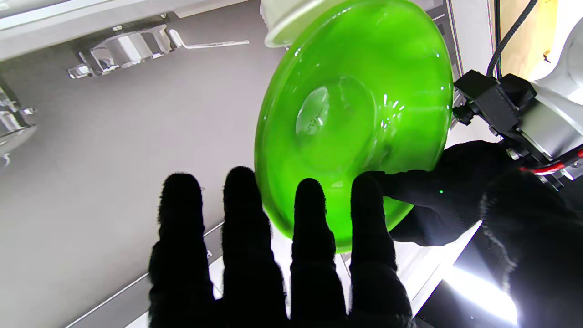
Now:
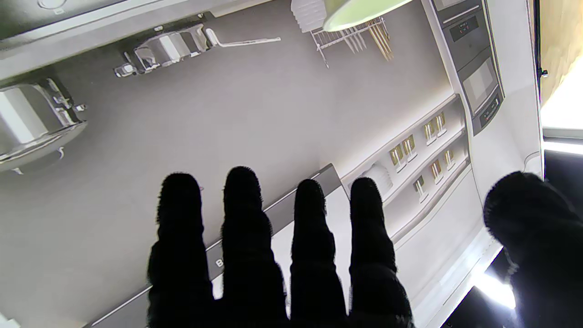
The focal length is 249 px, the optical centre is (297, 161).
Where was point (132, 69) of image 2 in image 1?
[87, 70]
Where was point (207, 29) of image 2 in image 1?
[170, 30]
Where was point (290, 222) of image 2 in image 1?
hidden
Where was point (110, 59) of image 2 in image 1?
[63, 59]
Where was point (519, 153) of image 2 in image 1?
hidden
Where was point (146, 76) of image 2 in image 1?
[103, 78]
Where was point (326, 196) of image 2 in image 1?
hidden
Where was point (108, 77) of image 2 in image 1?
[60, 79]
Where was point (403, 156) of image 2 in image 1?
hidden
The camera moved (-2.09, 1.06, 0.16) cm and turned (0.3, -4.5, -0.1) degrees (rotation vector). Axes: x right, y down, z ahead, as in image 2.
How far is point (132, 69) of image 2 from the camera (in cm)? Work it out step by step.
Same point in image 1: (87, 70)
Lens distortion: small
Corrected for the turn = (87, 70) rotated by (-0.3, 4.5, 0.1) degrees = (119, 76)
Disparity in x = 119 - 132 = -13 px
Pixels from centre = 119 - 297 = -178 px
Depth = (focal length · move right - pixels from centre · move ahead) / disparity = (249 · (-2.09) - (-178) · 0.16) / (-13) = (-520.41 - (-28.48)) / (-13) = -491.93 / (-13) = 37.8 cm
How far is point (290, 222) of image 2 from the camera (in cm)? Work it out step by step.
Same point in image 1: hidden, so can't triangulate
Depth ≈ 48.5 cm
